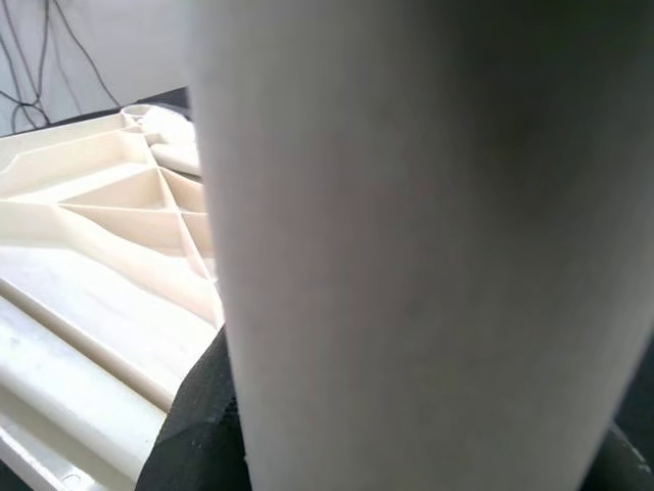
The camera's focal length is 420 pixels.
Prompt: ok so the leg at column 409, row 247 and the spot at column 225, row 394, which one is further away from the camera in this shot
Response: spot at column 225, row 394

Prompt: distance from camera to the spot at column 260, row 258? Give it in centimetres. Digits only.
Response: 5.4

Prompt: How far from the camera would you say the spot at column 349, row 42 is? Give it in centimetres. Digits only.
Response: 4.2

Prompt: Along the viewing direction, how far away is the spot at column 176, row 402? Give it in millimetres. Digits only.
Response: 68

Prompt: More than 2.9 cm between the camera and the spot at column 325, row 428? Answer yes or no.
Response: Yes

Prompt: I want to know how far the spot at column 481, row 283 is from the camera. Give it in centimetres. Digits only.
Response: 4.9

